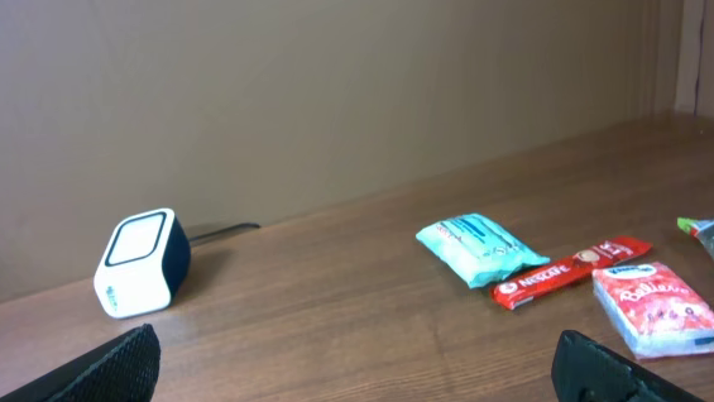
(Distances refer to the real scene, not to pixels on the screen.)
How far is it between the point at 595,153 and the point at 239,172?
50.7 centimetres

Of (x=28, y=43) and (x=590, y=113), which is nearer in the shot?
(x=28, y=43)

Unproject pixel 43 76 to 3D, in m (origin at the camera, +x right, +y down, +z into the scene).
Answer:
(-0.404, -0.161, 0.521)

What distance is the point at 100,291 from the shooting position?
486 millimetres

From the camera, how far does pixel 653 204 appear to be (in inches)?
17.05

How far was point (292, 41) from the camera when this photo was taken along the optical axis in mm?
537

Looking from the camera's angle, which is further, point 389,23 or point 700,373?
point 389,23

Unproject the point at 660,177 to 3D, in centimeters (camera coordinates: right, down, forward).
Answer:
(35.3, -2.7, 47.3)

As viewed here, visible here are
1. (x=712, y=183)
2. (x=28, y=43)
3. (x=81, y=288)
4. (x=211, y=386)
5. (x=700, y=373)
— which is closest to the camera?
(x=700, y=373)

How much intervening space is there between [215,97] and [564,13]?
0.493m

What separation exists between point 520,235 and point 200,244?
0.464 metres

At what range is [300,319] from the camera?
41.5 centimetres

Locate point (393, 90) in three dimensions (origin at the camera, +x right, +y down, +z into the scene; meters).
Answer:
(0.052, -0.156, 0.578)

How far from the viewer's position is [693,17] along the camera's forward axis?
563 mm

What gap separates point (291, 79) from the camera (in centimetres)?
55.7

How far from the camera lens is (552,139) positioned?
0.637m

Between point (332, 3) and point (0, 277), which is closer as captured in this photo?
point (332, 3)

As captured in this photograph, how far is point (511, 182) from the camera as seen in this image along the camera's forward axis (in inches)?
21.89

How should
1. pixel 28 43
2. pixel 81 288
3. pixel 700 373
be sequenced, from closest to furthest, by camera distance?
pixel 700 373 → pixel 28 43 → pixel 81 288

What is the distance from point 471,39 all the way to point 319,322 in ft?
1.392

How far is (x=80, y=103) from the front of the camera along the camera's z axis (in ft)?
1.771

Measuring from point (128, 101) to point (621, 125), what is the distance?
28.24 inches

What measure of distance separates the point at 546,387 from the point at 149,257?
43.7cm
